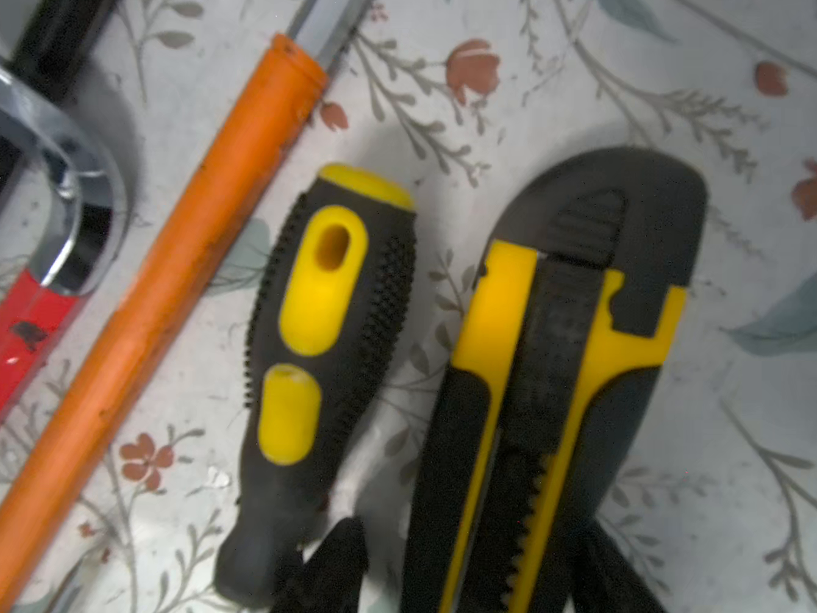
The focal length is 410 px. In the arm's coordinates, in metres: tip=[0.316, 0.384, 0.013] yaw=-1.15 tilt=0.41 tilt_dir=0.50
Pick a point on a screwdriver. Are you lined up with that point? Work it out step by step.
Screwdriver: pixel (321, 343)
Going straight down, the gripper lands at: (462, 542)
Error right in the image ~ -0.022 m
Error up in the image ~ 0.046 m
Image right, in the arm's axes = (cos(yaw), sin(yaw)) = (cos(-1.15), sin(-1.15)) = (0.408, -0.913)
Image up, in the arm's axes = (-sin(yaw), cos(yaw)) = (0.913, 0.408)
Move = error right * image right + error up * image up = -0.022 * (0.408, -0.913) + 0.046 * (0.913, 0.408) = (0.033, 0.039) m
Goal = tip + move = (0.316, 0.384) + (0.033, 0.039) = (0.349, 0.423) m
Distance to move = sqrt(0.033**2 + 0.039**2) = 0.051 m
Lined up (within 0.02 m)? 0.051 >= 0.02, so no
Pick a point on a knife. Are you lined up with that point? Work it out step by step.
Knife: pixel (562, 343)
Going straight down, the gripper lands at: (462, 542)
Error right in the image ~ 0.019 m
Error up in the image ~ 0.045 m
Image right, in the arm's axes = (cos(yaw), sin(yaw)) = (cos(-1.15), sin(-1.15)) = (0.408, -0.913)
Image up, in the arm's axes = (-sin(yaw), cos(yaw)) = (0.913, 0.408)
Move = error right * image right + error up * image up = 0.019 * (0.408, -0.913) + 0.045 * (0.913, 0.408) = (0.049, 0.001) m
Goal = tip + move = (0.316, 0.384) + (0.049, 0.001) = (0.365, 0.385) m
Distance to move = sqrt(0.049**2 + 0.001**2) = 0.049 m
Lined up (within 0.02 m)? 0.049 >= 0.02, so no
